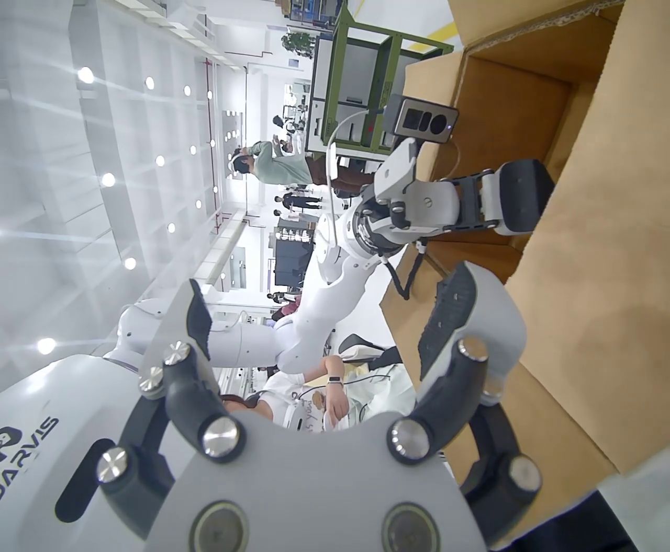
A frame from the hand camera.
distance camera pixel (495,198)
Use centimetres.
19.7 centimetres

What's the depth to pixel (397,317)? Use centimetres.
36.4 centimetres

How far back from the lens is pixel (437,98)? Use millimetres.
296 millimetres

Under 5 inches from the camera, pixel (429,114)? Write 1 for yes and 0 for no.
0

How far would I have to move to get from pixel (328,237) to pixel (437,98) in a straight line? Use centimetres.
22.4 centimetres

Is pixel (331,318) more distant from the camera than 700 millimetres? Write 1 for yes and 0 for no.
0

